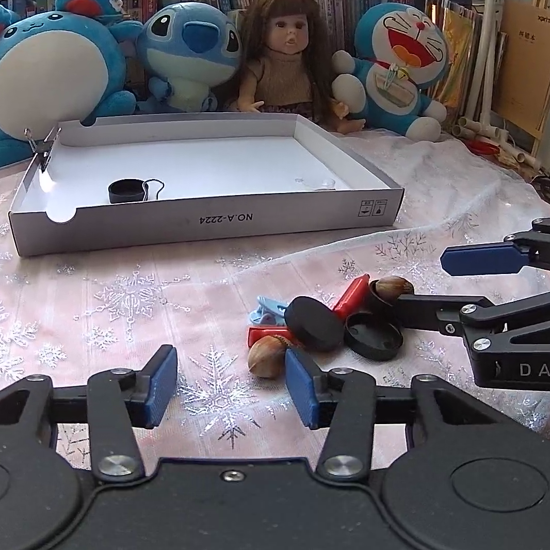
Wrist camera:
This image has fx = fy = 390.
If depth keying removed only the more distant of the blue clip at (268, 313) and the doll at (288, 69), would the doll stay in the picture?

No

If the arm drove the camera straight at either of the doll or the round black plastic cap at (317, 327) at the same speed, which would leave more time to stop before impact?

The doll

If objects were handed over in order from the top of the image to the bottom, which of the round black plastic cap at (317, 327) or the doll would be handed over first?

The doll

